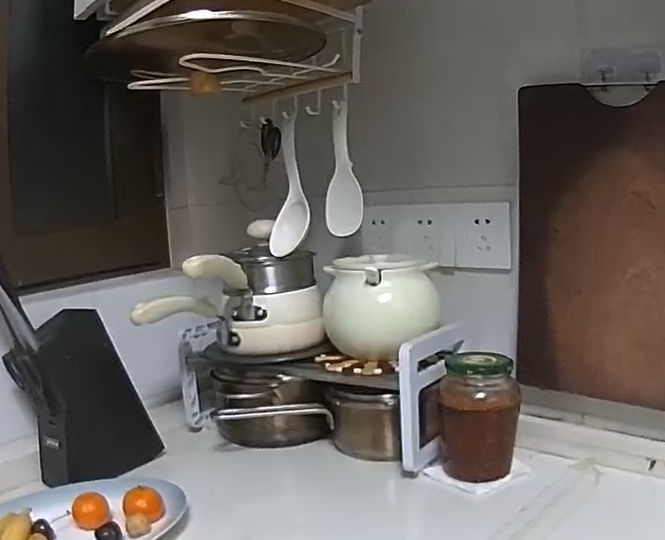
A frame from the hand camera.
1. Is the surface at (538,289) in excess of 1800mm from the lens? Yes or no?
no
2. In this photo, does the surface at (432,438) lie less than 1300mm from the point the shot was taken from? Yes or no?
yes
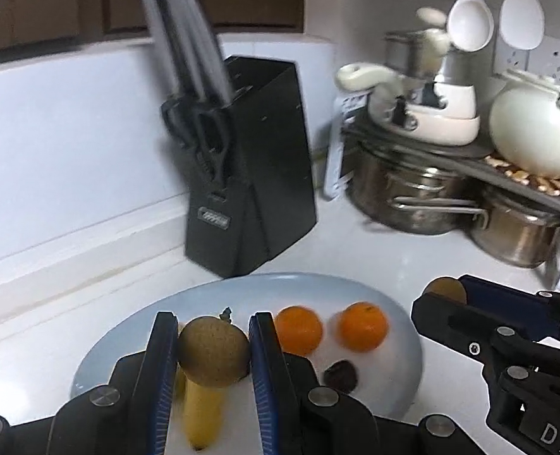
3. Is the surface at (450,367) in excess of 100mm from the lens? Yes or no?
yes
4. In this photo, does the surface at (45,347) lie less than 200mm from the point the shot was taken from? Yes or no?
no
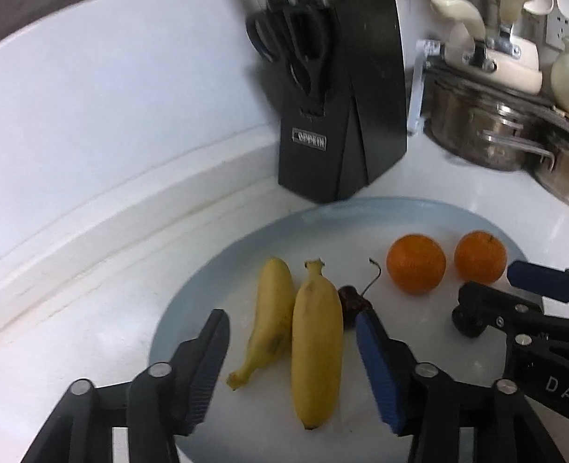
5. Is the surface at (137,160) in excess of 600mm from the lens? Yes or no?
no
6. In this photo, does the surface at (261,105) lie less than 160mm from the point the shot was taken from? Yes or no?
no
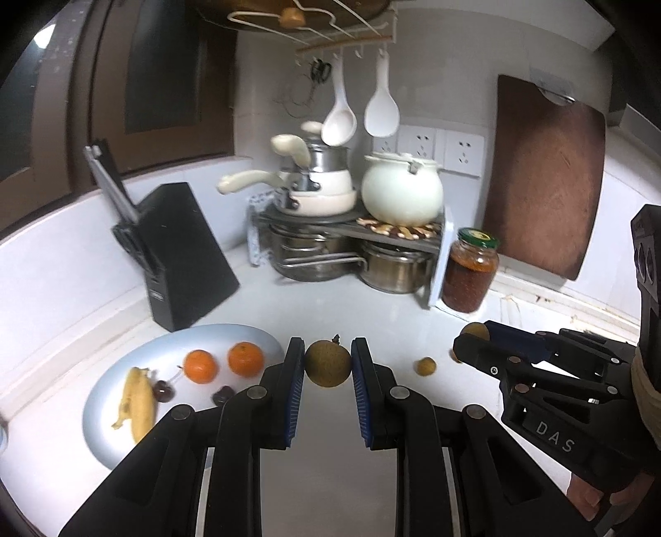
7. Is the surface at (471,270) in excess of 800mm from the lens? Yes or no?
no
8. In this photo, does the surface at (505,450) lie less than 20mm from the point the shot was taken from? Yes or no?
no
